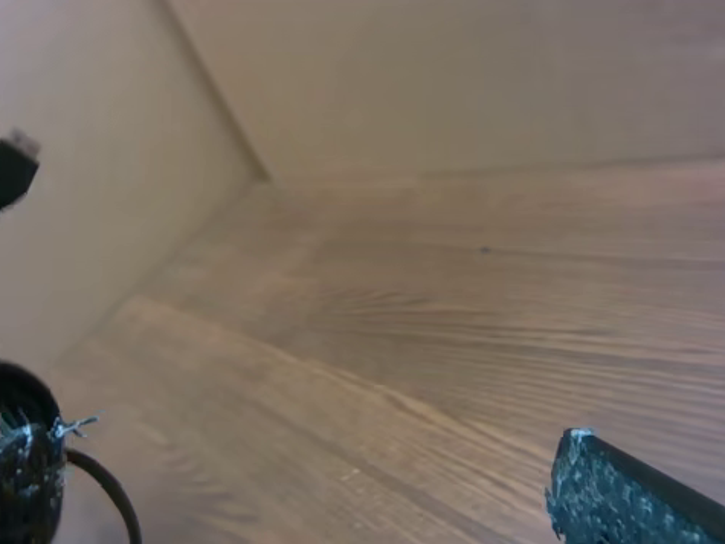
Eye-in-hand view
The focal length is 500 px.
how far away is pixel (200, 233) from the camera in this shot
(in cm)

About 105.1 cm.

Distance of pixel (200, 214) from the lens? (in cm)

About 106.4 cm.

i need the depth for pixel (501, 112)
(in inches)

About 25.7 in.

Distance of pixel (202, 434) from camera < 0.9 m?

Yep.

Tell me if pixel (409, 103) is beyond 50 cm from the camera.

Yep.

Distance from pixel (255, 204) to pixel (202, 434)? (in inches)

About 23.2 in.

